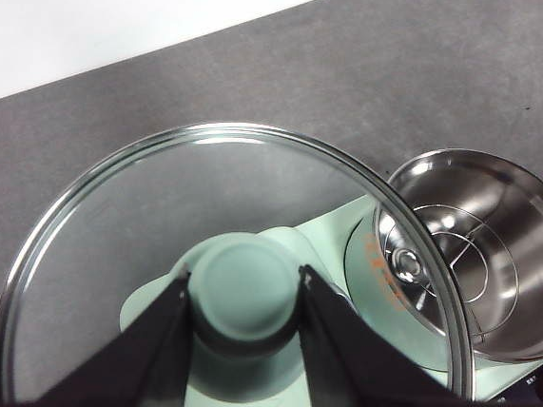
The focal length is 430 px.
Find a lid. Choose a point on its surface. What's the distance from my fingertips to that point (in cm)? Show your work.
Where the fingertips would meet: pixel (249, 283), depth ≈ 12.3 cm
Lid: pixel (180, 188), depth ≈ 51.7 cm
Forward = object depth - fingertip depth = 51.7 - 12.3 = 39.4 cm
Right of the fingertips ≈ -8.0 cm
Down from the fingertips ≈ -1.8 cm
Total distance = √(forward² + right² + down²) = √(39.4² + (-8.0)² + (-1.8)²) = 40.2 cm
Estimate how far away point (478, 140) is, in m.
0.527
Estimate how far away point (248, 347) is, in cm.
10.0
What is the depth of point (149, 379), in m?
0.079
